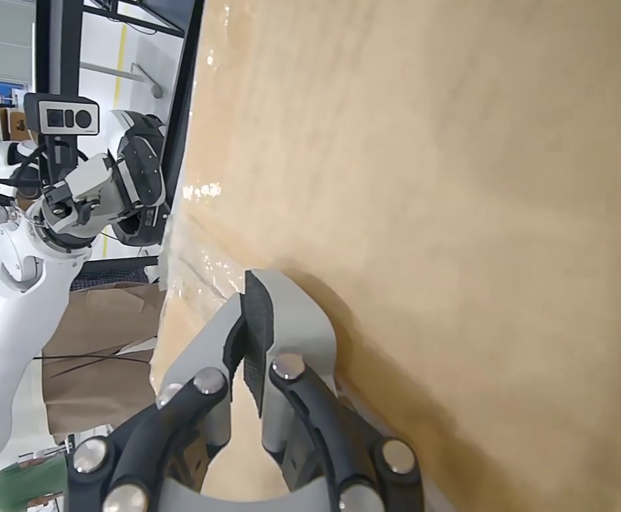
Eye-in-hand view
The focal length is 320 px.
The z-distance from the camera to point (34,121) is 26.8 centimeters.
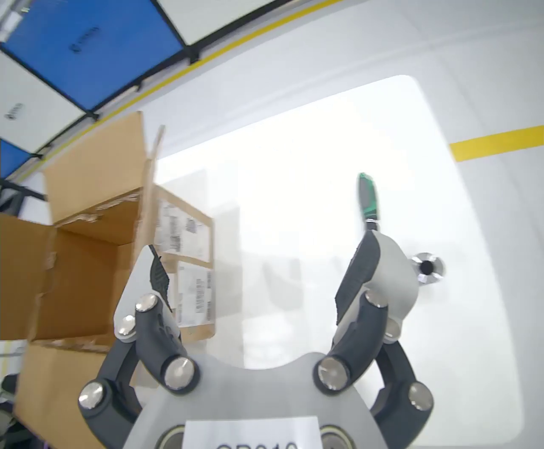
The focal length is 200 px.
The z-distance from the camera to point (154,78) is 214.0 centimeters.
